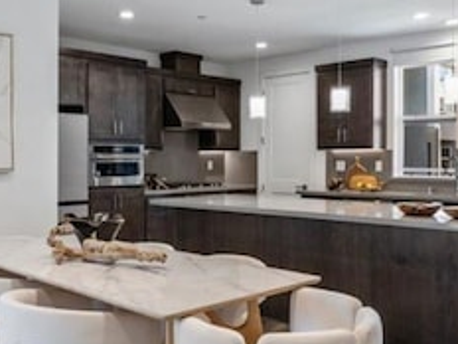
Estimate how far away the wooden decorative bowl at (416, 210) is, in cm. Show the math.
Endpoints: (396, 206), (441, 207)
Actual size ≈ 31.4 cm
Size in the image = √((441 - 396)² + (207 - 206)²) = 45 px
Focal length ≈ 590 px
Distance = focal length · actual size / size in the image = 590 · 31.4 / 45 = 411.7 cm
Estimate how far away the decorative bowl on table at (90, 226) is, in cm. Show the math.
Endpoints: (63, 222), (125, 221)
Actual size ≈ 32.4 cm
Size in the image = √((125 - 63)² + (222 - 221)²) = 62 px
Distance = focal length · actual size / size in the image = 590 · 32.4 / 62 = 308.3 cm
